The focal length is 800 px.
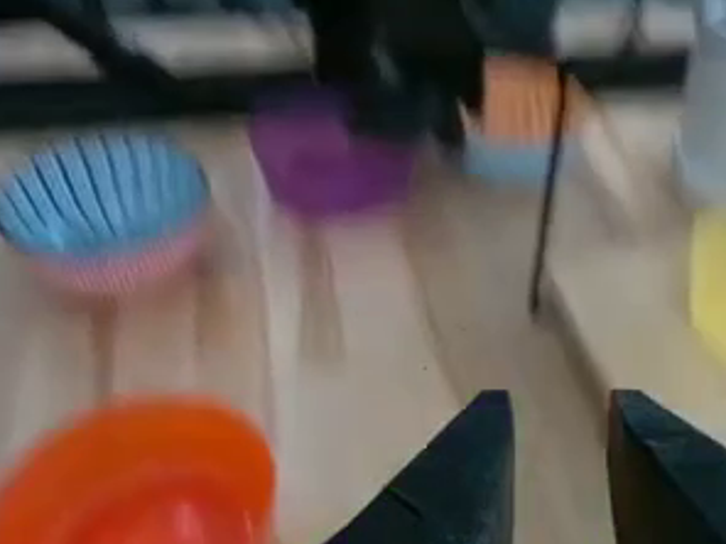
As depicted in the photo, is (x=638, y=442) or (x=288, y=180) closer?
(x=638, y=442)

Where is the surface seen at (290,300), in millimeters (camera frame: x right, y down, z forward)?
(-42, 18, 515)

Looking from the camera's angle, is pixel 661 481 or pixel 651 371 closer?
pixel 661 481

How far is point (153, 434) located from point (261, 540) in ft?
0.249

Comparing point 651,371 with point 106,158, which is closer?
point 651,371

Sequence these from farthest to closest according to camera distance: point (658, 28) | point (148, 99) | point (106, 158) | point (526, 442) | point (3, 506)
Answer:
point (658, 28) → point (148, 99) → point (106, 158) → point (526, 442) → point (3, 506)

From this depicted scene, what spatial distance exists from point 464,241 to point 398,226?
4.9 cm

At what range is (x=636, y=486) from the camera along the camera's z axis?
0.087m

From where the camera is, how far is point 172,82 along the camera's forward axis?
2.228 feet

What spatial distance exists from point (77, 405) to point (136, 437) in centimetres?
6.6

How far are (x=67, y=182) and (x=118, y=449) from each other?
0.685ft

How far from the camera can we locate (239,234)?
0.568 m

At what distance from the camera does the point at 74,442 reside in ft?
1.293

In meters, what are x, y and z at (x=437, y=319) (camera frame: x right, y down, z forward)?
(0.048, 0.030, 0.496)

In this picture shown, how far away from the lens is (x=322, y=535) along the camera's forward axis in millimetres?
385

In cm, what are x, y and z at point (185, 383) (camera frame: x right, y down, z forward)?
(-9.6, 6.3, 46.5)

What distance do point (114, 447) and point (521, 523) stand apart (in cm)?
20.0

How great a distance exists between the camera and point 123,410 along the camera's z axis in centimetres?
40.2

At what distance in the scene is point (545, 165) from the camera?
22.62 inches

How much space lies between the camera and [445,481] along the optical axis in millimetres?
76

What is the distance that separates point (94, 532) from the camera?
0.391 metres

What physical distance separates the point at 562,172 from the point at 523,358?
211 millimetres

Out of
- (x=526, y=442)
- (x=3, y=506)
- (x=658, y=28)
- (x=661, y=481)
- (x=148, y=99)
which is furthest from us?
(x=658, y=28)
